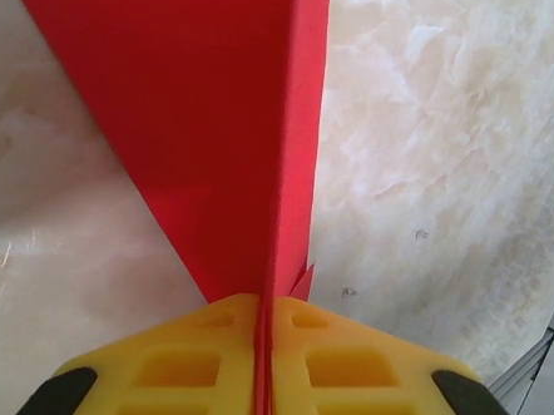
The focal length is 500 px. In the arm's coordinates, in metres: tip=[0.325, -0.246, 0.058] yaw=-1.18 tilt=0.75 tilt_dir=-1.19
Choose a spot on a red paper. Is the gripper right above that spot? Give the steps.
Red paper: pixel (201, 120)
Spot straight below the gripper: (145, 219)
Gap right in the picture ≈ 0.014 m
Gap up in the picture ≈ 0.023 m
Picture right, in the arm's axes = (cos(yaw), sin(yaw)) = (cos(-1.18), sin(-1.18)) = (0.381, -0.925)
Picture up, in the arm's axes = (-sin(yaw), cos(yaw)) = (0.925, 0.381)
Move = gap right × picture right + gap up × picture up = 0.014 × (0.381, -0.925) + 0.023 × (0.925, 0.381) = (0.027, -0.004) m
Goal = tip + move = (0.325, -0.246) + (0.027, -0.004) = (0.352, -0.250) m
Length of the move = √(0.027² + (-0.004)²) = 0.027 m
Lined up (within 0.02 m)? 0.027 ≥ 0.02, so no
